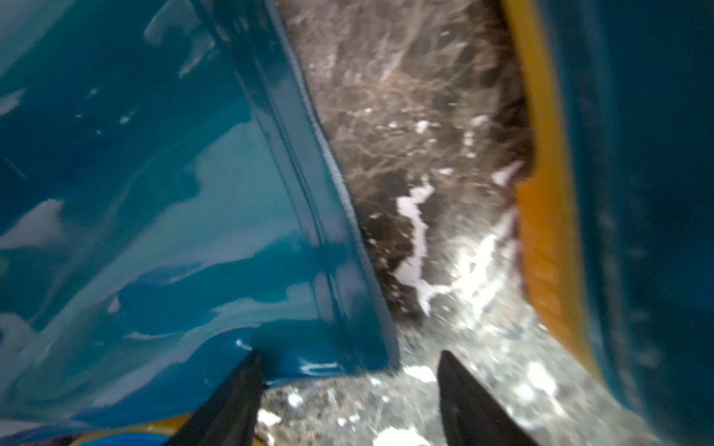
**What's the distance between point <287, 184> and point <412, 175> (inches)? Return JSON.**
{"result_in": 1.9}

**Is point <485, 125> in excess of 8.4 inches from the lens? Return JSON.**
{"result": false}

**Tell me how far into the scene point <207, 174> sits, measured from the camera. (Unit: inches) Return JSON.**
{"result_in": 4.0}

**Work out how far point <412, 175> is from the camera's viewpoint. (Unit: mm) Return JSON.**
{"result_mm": 96}

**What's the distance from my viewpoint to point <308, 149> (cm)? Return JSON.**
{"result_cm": 9.6}

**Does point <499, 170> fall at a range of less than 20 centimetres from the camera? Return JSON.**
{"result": true}

